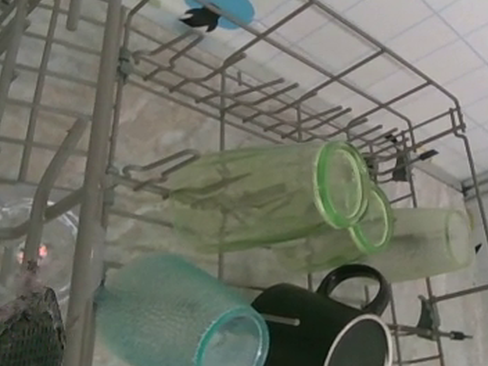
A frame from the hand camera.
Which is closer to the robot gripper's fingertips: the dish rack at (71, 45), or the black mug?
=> The black mug.
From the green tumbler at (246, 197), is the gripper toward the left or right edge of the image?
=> Right.
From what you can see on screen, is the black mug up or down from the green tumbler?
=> Down.
